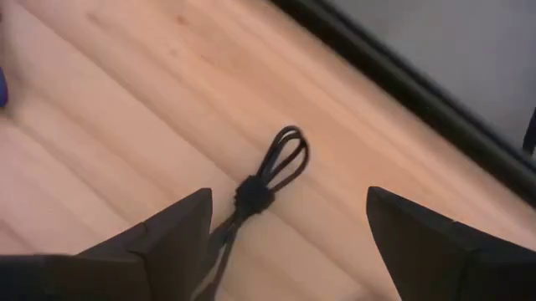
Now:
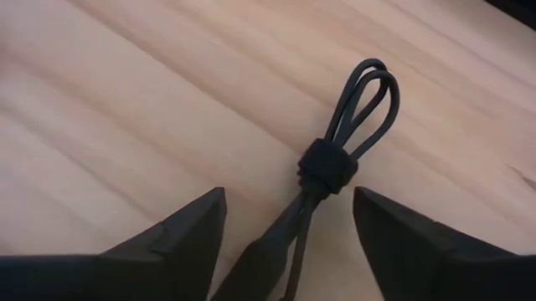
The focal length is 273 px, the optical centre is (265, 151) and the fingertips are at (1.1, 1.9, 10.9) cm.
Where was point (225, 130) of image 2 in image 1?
[187, 161]
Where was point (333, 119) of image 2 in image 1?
[263, 163]
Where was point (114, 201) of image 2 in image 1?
[99, 206]
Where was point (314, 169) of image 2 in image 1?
[246, 197]
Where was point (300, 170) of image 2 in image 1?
[236, 195]
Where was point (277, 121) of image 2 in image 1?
[224, 158]
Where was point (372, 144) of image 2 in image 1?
[288, 182]
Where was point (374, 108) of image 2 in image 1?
[294, 158]
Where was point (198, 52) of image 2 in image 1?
[174, 102]
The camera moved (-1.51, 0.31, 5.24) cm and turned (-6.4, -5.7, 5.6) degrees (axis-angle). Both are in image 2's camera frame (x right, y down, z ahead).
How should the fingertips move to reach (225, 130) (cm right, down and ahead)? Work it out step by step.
In image 1: (187, 161)
Lens distortion: small, but the parallax is too slight for a reliable depth
Estimated depth ~ 11.8 cm
Right of the camera = (x - centre x) * depth / focal length = (225 - 265) * 11.8 / 273 = -1.7 cm
Down from the camera = (y - centre y) * depth / focal length = (130 - 151) * 11.8 / 273 = -0.9 cm
From the fingertips = (right, down, depth) - fingertips = (-1.7, -0.9, 11.8) - (1.1, 1.9, 10.9) = (-2.8, -2.8, 0.9) cm
Would closing now pinch that exact spot? no
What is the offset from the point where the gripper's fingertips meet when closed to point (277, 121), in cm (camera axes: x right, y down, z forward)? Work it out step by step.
In image 1: (224, 158)
Lens distortion: small
With the camera's turn undone = (224, 158) rotated by (6.4, 5.7, -5.6) degrees = (251, 130)
Parallax in x = 251 - 277 = -26 px
Pixels from centre = 251 - 265 = -14 px
Depth = (focal length * move right - pixels from centre * move ahead) / parallax = (273 * (-1.51) - (-14) * 5.24) / (-26) = (-412.23 - (-73.36)) / (-26) = -338.87 / (-26) = 13.0 cm
Right of the camera = (x - centre x) * depth / focal length = (277 - 265) * 13.0 / 273 = 0.6 cm
Down from the camera = (y - centre y) * depth / focal length = (121 - 151) * 13.0 / 273 = -1.4 cm
From the fingertips = (right, down, depth) - fingertips = (0.6, -1.4, 13.0) - (1.1, 1.9, 10.9) = (-0.5, -3.3, 2.1) cm
Would closing now pinch that exact spot? no
